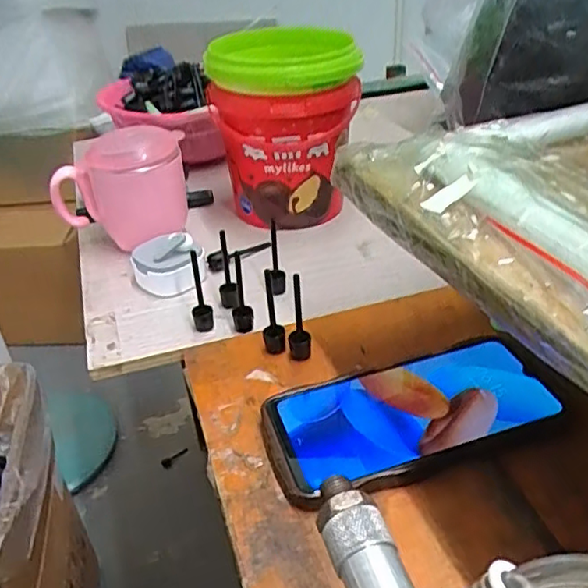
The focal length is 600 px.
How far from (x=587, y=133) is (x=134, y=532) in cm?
104.9

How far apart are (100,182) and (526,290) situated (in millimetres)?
375

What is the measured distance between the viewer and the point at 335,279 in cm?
49.4

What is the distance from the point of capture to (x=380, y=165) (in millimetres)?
325

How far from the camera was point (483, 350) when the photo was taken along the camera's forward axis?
1.244 feet

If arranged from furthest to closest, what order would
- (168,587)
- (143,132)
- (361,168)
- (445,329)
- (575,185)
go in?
(168,587) > (143,132) > (445,329) > (361,168) > (575,185)

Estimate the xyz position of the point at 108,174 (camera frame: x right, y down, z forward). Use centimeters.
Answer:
(-14.9, -9.6, 48.2)

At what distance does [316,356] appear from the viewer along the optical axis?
401 mm

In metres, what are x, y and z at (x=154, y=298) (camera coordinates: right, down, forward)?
(-0.111, 0.003, 0.480)

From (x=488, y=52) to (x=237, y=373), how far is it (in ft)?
0.928

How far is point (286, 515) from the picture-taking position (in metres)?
0.307

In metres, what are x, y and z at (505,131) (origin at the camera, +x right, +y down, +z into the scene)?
(0.110, -0.085, 0.314)

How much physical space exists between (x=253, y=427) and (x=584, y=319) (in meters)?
0.208

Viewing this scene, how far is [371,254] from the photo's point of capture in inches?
20.41

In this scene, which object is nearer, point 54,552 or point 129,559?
point 54,552

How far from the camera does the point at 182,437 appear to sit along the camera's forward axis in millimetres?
1311

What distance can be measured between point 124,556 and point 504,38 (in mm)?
1033

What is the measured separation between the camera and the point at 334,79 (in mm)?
494

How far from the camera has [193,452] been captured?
4.114 ft

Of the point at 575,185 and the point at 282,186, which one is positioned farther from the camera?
the point at 282,186

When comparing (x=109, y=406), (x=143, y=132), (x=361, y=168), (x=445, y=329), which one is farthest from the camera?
(x=109, y=406)

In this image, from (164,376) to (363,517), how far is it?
124.9 cm

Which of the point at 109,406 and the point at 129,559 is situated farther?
the point at 109,406
